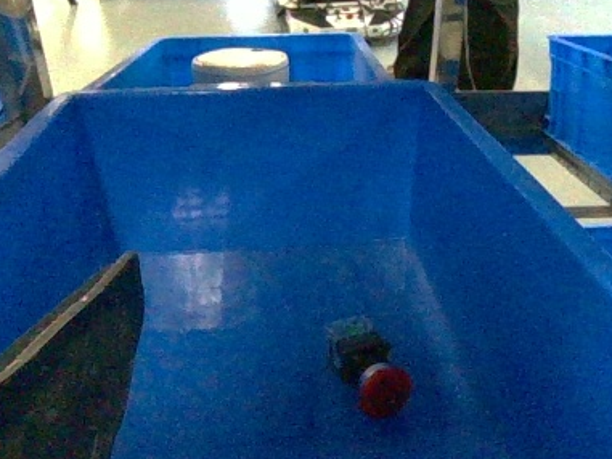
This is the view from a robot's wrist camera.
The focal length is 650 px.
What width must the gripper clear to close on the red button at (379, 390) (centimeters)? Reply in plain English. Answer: About 3.5 cm.
